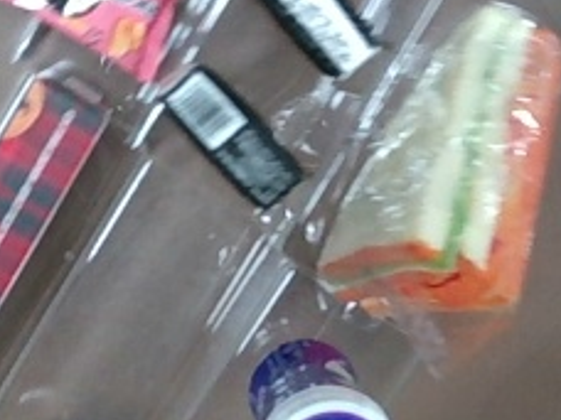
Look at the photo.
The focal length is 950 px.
What is the longest dimension of the small black packet @ <207, 111>? Measure in inches. A rough figure will do.
3in.
What's the distance from my viewpoint to the small black packet @ <207, 111>? Measure in inches. A rough figure will do.
17in.
How wide is the small black packet @ <207, 111>, so I know how far to open the claw? Measure in inches. A rough figure will do.
1in.
